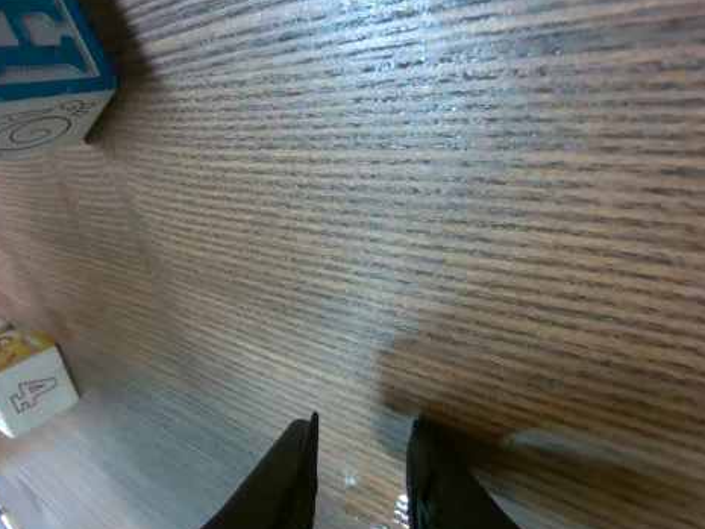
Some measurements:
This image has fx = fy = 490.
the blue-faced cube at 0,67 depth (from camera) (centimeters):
9
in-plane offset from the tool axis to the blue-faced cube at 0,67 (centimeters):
left 7 / up 7
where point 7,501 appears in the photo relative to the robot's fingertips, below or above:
below
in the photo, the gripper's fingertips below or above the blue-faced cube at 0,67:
below
